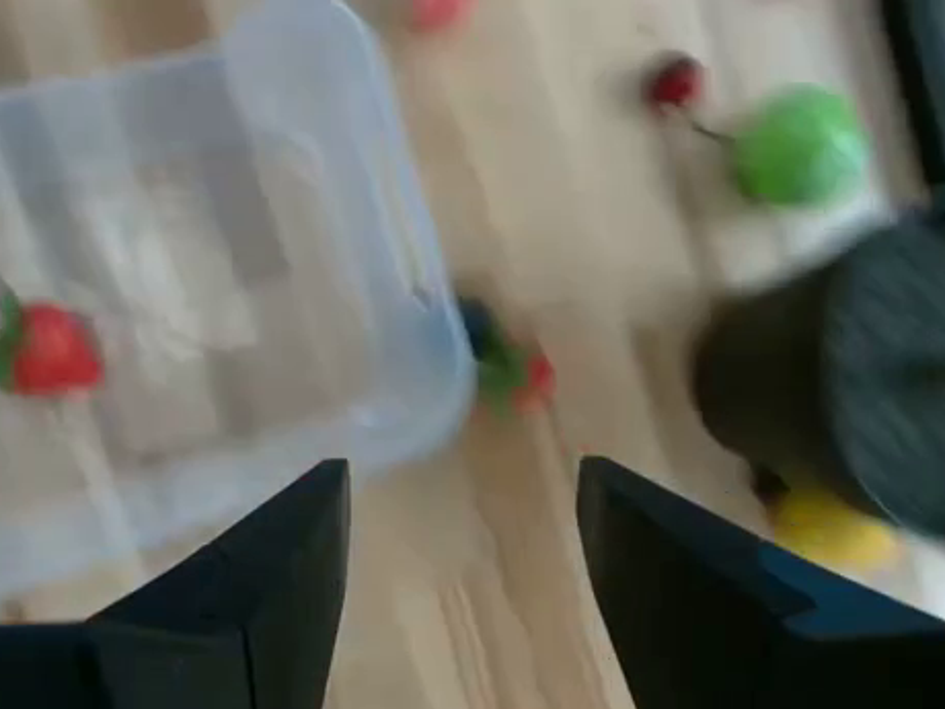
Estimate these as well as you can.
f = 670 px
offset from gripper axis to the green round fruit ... 0.16 metres to the right; 0.05 metres up
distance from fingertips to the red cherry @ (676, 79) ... 0.27 metres
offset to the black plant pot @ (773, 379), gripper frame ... 0.13 metres to the right; 0.04 metres down; 0.14 metres forward
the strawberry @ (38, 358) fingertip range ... 0.20 metres
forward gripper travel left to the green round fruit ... 0.21 metres
